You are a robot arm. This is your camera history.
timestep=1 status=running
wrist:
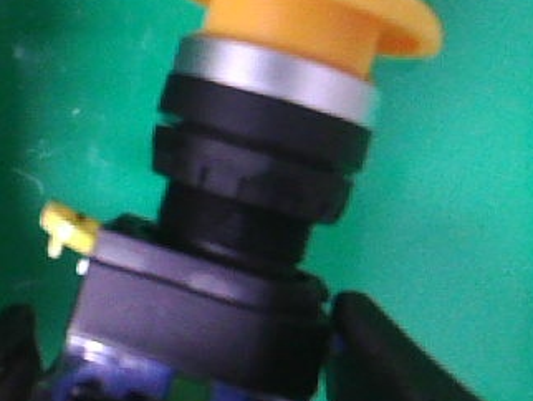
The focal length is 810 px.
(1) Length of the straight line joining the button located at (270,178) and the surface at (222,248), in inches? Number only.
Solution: 0.4
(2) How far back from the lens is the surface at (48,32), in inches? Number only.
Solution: 5.2
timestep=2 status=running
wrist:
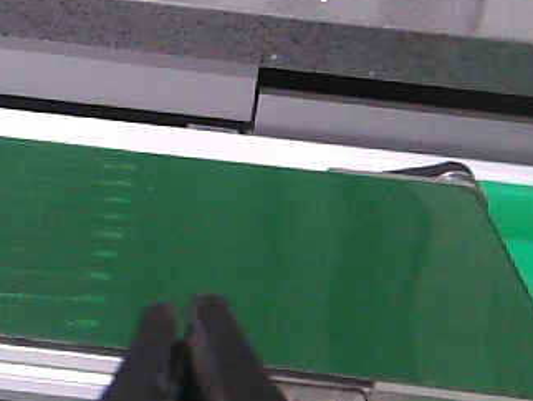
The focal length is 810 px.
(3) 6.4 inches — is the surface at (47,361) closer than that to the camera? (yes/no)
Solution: No
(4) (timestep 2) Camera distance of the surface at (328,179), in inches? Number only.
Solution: 16.2
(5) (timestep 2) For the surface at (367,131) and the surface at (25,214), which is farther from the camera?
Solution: surface at (367,131)
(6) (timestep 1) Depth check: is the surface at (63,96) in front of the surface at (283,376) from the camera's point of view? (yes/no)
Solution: No
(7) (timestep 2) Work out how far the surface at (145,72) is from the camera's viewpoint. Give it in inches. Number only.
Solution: 23.0
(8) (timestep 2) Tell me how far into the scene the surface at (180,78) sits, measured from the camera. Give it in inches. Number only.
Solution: 23.2
